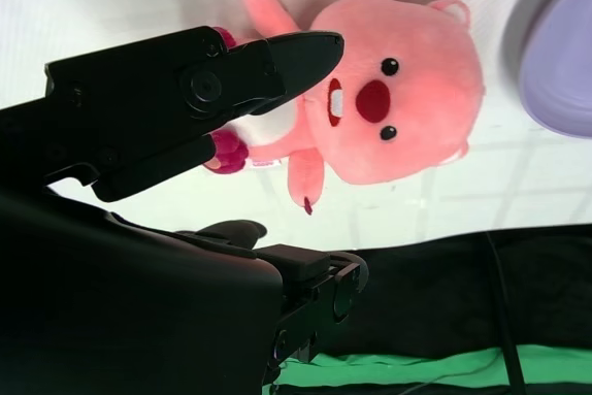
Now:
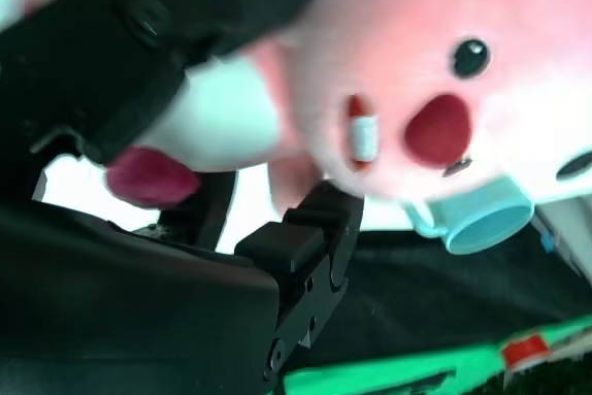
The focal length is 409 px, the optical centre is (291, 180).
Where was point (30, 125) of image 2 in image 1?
on the gripper
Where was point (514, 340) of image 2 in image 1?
out of view
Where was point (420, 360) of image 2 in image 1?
out of view
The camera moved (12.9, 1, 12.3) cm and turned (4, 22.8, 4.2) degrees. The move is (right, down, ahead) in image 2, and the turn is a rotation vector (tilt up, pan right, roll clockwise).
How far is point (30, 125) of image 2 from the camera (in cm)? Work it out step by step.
In image 1: it moves with the camera, so can't triangulate
Depth ≈ 6.5 cm
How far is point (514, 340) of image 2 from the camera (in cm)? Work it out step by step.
In image 1: out of view, so can't triangulate
Depth ≈ 80.7 cm
